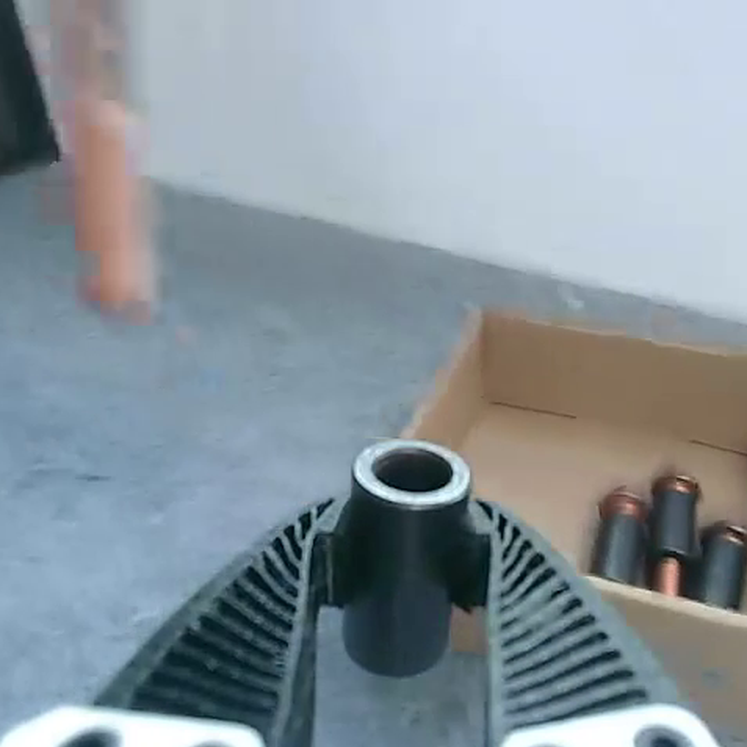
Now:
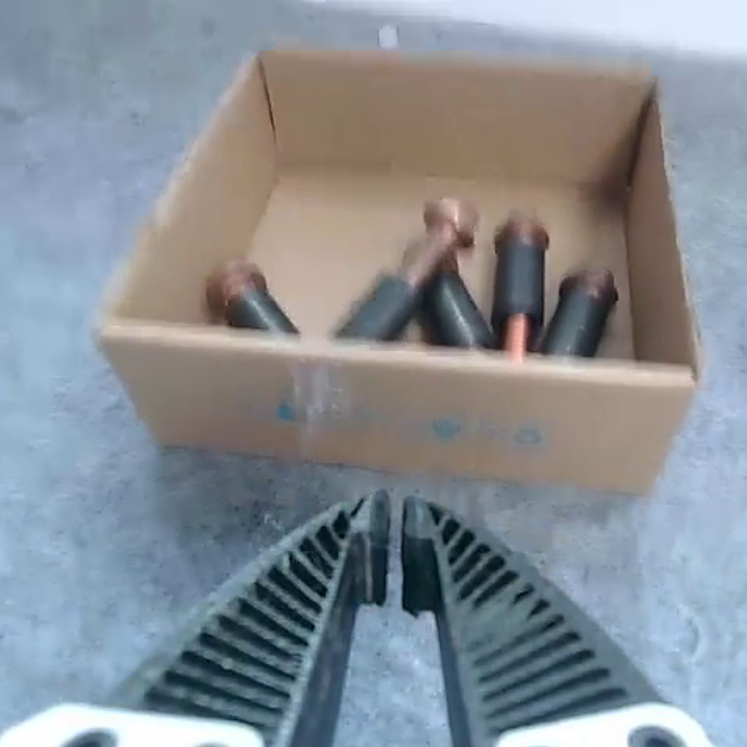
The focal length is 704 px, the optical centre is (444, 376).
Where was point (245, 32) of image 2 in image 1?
[458, 288]
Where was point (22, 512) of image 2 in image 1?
hidden
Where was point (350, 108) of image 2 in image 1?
[551, 365]
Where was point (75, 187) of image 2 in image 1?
[320, 396]
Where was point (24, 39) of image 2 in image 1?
[288, 275]
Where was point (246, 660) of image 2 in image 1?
on the gripper
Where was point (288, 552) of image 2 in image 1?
on the gripper
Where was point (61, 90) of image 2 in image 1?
[314, 318]
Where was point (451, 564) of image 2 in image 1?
on the gripper
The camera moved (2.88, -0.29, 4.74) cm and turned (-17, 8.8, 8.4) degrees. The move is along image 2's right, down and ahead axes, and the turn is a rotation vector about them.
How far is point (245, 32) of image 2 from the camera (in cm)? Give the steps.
Same point in image 1: (458, 288)
Lens distortion: small
Corrected for the turn = (458, 288) rotated by (17, -8.8, -8.4) degrees = (314, 66)
Parallax in x = 314 - 245 = 69 px
Pixels from centre = 314 - 444 = -130 px
Depth = (focal length * move right - pixels from centre * move ahead) / parallax = (704 * 2.88 - (-130) * 4.74) / 69 = (2027.52 - (-616.2)) / 69 = 2643.72 / 69 = 38.3 cm
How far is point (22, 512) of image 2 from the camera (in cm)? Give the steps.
Same point in image 1: hidden, so can't triangulate
Estimated depth: about 20.3 cm
